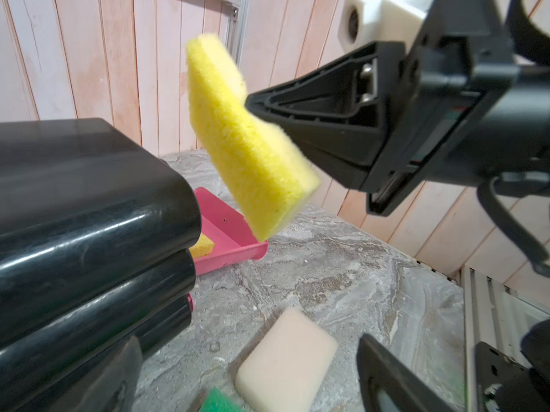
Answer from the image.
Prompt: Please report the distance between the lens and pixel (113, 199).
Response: The camera's distance to pixel (113, 199) comes out to 14.2 cm.

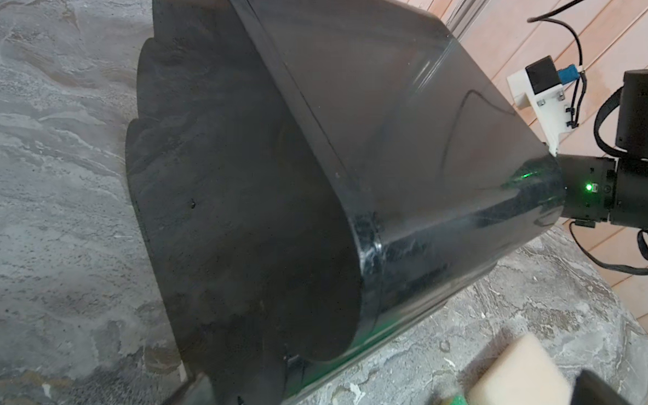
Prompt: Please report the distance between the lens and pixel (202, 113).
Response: The camera's distance to pixel (202, 113) comes out to 17.7 cm.

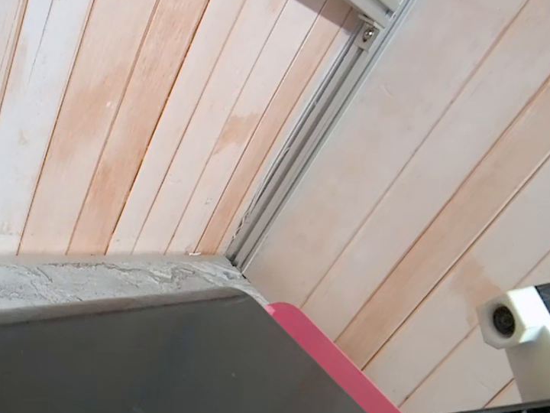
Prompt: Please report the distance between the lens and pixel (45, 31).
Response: The camera's distance to pixel (45, 31) comes out to 45.3 cm.

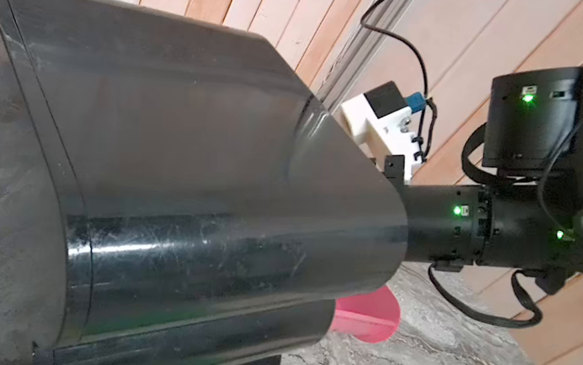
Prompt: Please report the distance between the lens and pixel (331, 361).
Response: The camera's distance to pixel (331, 361) comes out to 42.3 cm.

